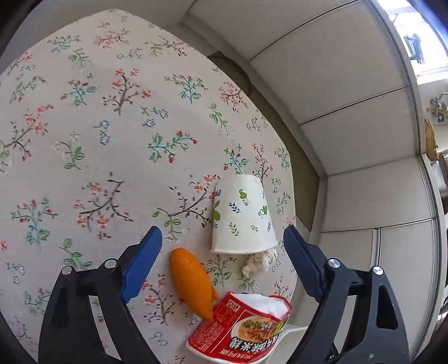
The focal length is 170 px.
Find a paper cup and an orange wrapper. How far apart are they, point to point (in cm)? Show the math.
Paper cup: pixel (240, 221), depth ≈ 16.8 cm
Orange wrapper: pixel (193, 285), depth ≈ 13.5 cm
Difference across the image ≈ 7.0 cm
Depth difference = 16.8 - 13.5 = 3.3 cm
Total distance = sqrt(difference across the image^2 + depth difference^2) = sqrt(7.0^2 + 3.3^2) = 7.7 cm
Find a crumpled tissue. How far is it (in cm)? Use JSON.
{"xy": [258, 261], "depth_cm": 19.1}
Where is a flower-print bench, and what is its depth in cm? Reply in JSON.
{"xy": [84, 140], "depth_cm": 11.1}
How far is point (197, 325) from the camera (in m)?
0.146
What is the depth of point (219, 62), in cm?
62.6
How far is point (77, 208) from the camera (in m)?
0.104
